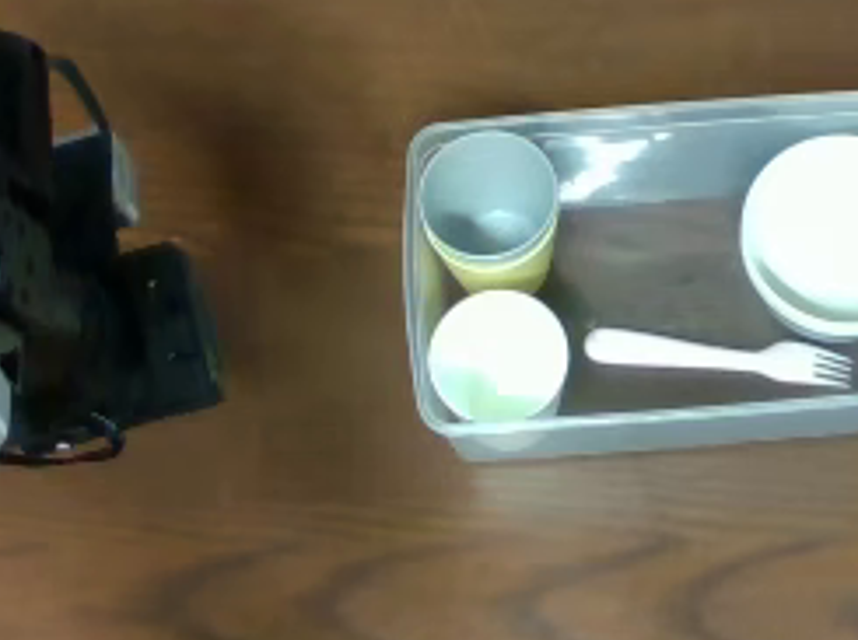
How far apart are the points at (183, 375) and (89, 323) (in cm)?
5.5
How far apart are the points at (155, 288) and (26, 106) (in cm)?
10.4
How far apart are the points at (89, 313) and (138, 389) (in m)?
0.055
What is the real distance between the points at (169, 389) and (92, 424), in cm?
3.6
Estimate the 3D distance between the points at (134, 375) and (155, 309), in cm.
2.9
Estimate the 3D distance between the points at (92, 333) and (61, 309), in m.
0.028
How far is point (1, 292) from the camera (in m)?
0.495
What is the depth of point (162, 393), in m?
0.651
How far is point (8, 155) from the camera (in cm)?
56.9
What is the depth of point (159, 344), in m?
0.655
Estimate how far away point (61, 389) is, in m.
0.609
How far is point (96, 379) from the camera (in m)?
0.625
